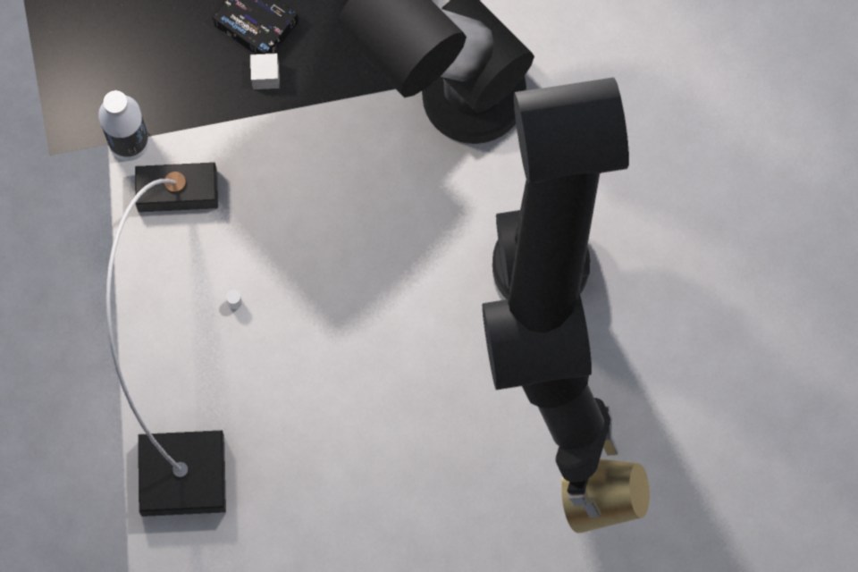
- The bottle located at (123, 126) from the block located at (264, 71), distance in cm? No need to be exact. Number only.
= 22
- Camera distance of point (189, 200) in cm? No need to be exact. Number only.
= 348
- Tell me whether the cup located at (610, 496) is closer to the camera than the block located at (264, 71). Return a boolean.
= True
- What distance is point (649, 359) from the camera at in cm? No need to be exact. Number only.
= 344
